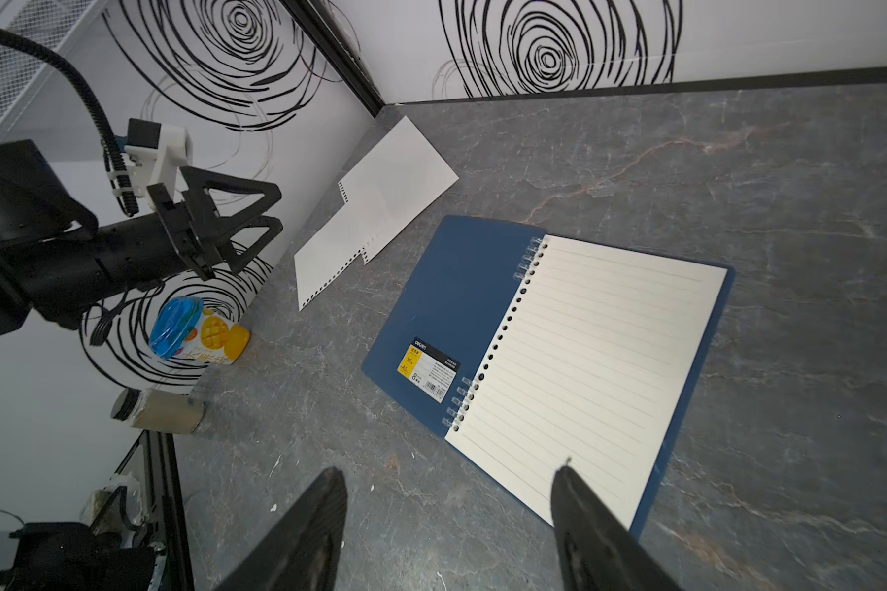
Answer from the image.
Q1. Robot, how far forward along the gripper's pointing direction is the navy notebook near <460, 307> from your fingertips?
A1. about 247 millimeters

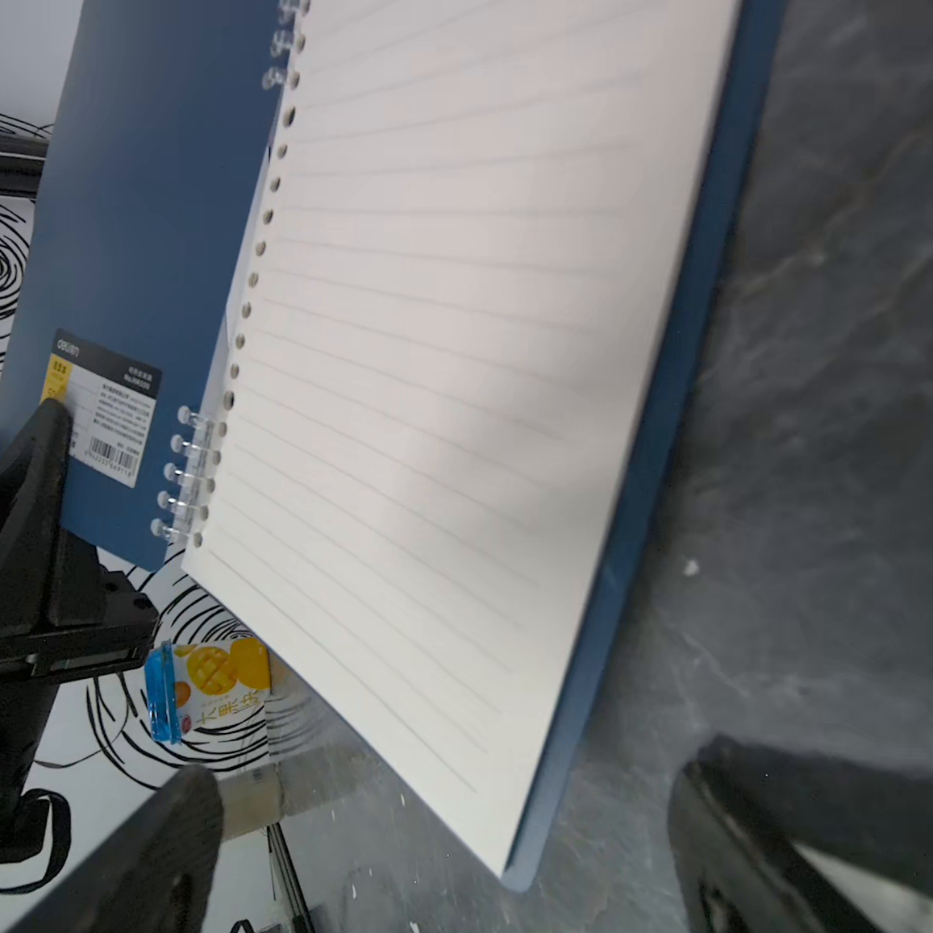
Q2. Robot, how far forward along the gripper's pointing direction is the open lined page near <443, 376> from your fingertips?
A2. about 60 millimeters

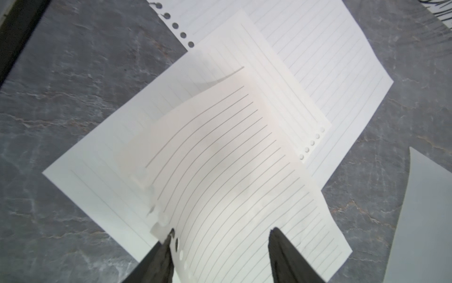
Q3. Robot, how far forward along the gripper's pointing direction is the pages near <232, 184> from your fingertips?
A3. about 46 millimeters

